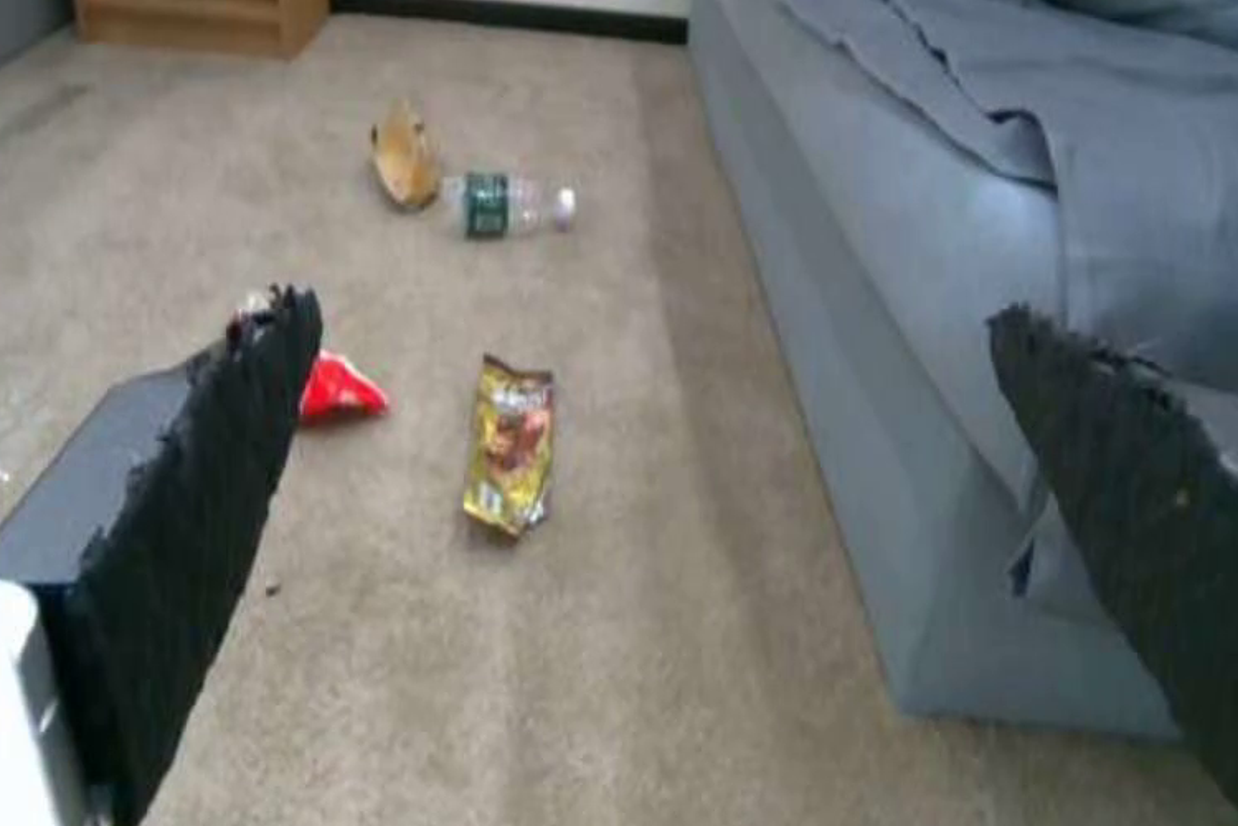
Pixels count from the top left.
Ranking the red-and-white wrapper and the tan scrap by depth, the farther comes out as the tan scrap.
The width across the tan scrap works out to 9 centimeters.
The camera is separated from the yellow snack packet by 76 centimeters.
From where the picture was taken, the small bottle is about 107 centimeters away.
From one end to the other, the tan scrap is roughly 14 centimeters.
